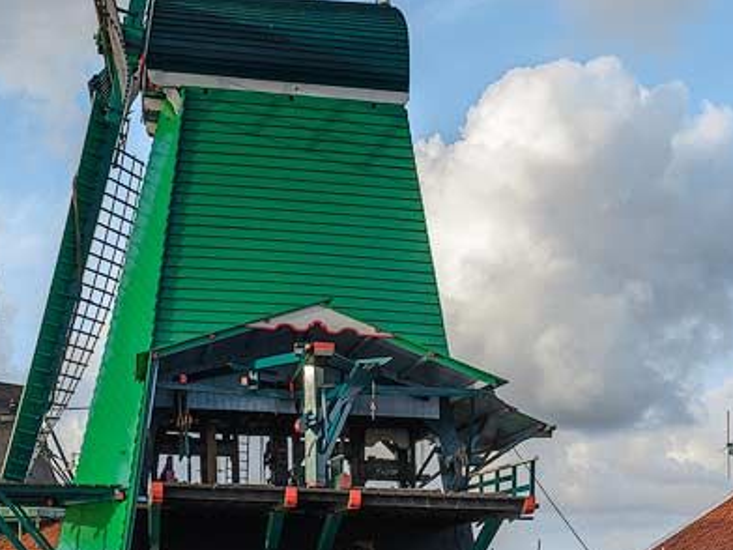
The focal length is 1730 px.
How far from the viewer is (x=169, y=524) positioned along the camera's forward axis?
3527 centimetres

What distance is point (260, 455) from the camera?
123ft

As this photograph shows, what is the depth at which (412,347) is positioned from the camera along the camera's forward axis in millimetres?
34610

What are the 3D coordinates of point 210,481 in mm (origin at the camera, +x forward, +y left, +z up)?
(35154, 3123, -4122)

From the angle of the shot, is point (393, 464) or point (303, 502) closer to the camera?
point (303, 502)

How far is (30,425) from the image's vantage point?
134ft

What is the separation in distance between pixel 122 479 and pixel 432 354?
21.5 ft

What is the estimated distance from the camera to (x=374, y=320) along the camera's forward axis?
3645 centimetres

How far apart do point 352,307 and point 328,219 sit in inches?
80.7

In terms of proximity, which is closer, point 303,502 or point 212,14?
point 303,502

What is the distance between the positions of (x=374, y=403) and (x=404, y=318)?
2287 mm

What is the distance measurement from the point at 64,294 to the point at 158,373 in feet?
26.3

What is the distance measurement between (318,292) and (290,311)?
86.8 inches

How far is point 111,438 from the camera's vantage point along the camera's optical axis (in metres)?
36.6

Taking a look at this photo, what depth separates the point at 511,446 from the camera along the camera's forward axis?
37609 millimetres

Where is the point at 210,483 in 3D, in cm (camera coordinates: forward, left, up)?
(3344, 297, -396)

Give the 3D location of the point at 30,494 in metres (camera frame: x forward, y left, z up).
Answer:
(33.96, 6.46, -4.21)

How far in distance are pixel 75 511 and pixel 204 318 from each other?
5128 millimetres

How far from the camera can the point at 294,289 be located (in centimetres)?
3627

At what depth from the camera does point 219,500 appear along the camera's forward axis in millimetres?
32335
